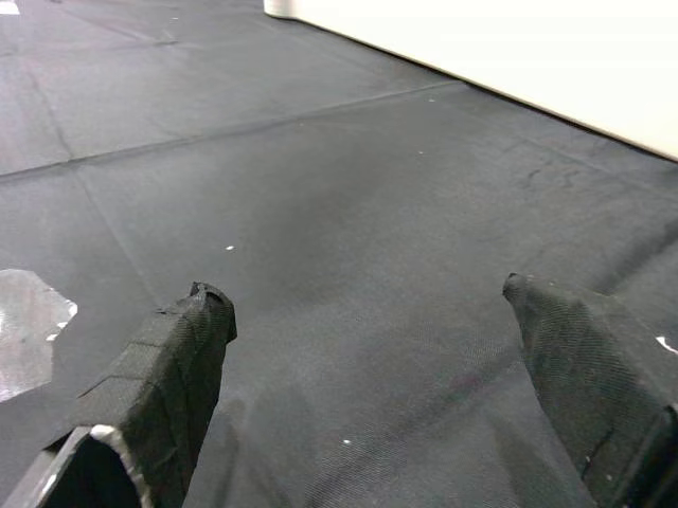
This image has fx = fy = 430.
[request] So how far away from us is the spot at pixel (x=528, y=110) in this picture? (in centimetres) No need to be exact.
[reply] 34cm
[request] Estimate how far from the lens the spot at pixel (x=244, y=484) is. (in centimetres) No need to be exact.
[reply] 11cm
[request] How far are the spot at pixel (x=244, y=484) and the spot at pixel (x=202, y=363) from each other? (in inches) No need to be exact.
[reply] 2in
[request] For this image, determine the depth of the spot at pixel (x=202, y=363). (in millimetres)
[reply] 85mm
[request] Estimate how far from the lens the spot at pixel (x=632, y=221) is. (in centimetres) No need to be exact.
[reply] 23cm
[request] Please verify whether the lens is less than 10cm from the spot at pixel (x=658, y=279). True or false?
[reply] false
